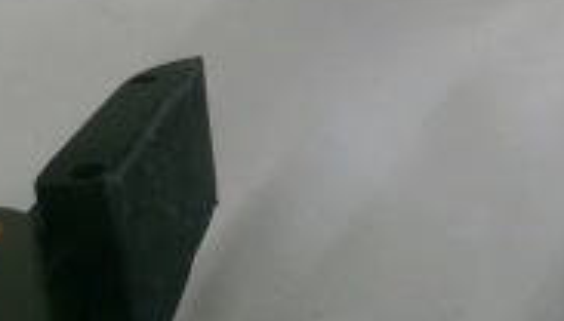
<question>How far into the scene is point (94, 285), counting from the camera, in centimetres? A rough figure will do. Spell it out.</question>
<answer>Eight centimetres.</answer>
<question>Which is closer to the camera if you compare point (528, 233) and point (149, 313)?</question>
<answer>Point (149, 313).</answer>
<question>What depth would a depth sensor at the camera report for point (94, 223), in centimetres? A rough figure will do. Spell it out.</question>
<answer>Eight centimetres.</answer>
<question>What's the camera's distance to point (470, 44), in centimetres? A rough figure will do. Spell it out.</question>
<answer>Thirteen centimetres.</answer>
